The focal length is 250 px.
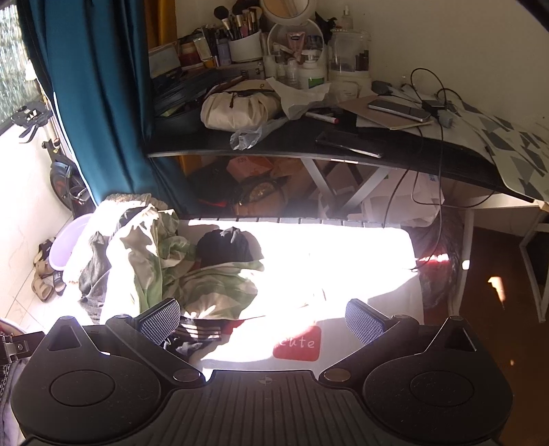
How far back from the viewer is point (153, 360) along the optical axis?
0.207 feet

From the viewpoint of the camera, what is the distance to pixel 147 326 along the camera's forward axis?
0.10 meters

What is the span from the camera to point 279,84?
624mm

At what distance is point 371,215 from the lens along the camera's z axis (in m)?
0.85

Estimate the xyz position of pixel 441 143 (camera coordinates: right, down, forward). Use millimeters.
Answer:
(401, -214, 437)

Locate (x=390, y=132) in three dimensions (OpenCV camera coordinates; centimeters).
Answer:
(29.9, -24.7, 50.3)

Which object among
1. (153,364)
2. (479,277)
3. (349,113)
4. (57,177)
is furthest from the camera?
(57,177)

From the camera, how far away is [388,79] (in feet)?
2.49

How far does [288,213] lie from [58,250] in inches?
57.13

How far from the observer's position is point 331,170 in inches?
42.94

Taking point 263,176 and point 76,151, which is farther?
point 263,176

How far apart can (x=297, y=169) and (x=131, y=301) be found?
0.82 meters

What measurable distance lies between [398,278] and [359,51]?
71.2 cm

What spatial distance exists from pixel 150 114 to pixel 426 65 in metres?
1.00

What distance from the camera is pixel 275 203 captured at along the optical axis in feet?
3.31

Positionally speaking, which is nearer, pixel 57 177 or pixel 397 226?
pixel 397 226

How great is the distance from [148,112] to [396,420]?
788 mm

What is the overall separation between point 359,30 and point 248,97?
1.586 feet

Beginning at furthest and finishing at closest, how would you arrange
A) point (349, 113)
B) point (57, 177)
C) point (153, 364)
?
point (57, 177), point (349, 113), point (153, 364)

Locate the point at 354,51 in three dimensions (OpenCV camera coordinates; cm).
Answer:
(30.6, -61.5, 63.2)

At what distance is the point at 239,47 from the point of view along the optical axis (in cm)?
67.8

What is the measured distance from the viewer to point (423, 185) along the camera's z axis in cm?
78.2

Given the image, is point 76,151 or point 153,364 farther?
point 76,151
